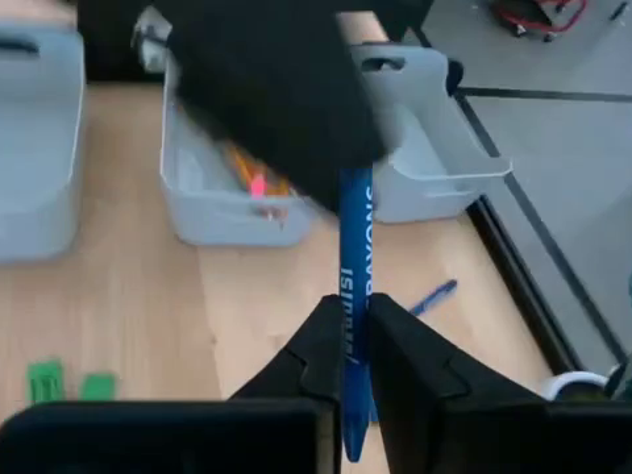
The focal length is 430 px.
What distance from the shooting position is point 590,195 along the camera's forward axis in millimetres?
2004

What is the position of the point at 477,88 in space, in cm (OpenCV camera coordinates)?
(85.3, -78.5, 226.1)

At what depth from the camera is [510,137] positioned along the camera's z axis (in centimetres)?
209.2

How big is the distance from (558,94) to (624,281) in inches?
48.47

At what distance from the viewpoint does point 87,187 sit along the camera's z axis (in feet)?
1.254

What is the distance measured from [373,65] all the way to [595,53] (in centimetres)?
314.1

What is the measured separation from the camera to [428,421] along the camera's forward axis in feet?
0.200

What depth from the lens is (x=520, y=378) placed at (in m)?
0.387

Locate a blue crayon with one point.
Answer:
(352, 285)

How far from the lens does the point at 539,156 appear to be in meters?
2.072

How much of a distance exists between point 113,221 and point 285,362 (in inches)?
13.72

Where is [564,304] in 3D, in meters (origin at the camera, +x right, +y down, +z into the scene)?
(0.928, 0.254, 1.592)

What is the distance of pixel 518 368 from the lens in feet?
1.288

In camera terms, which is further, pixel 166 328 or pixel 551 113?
pixel 551 113

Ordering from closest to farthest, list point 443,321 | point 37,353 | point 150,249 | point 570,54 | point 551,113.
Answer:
point 37,353, point 150,249, point 443,321, point 551,113, point 570,54

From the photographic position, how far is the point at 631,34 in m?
3.157

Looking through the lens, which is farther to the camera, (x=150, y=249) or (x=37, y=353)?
(x=150, y=249)

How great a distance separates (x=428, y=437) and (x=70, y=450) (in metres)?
0.047
